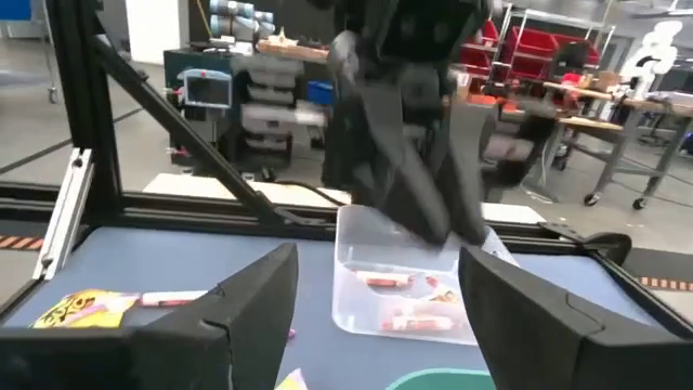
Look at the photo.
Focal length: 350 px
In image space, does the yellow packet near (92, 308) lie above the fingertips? No.
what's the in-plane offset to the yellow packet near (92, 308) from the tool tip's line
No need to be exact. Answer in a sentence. Jog 24 cm to the left and 15 cm down.
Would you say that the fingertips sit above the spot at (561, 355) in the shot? Yes.
